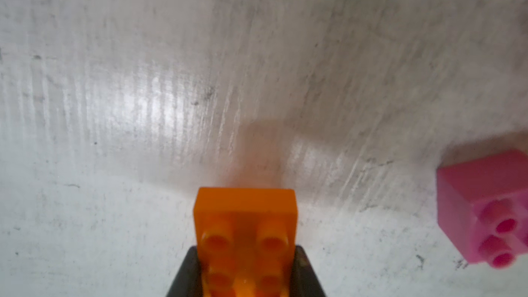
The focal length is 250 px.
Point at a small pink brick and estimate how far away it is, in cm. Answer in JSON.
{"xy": [502, 206], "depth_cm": 9.1}
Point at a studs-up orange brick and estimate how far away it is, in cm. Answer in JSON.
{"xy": [246, 221], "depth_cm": 7.8}
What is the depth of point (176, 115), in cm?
10.1
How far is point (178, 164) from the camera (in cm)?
10.9
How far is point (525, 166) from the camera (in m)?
0.098
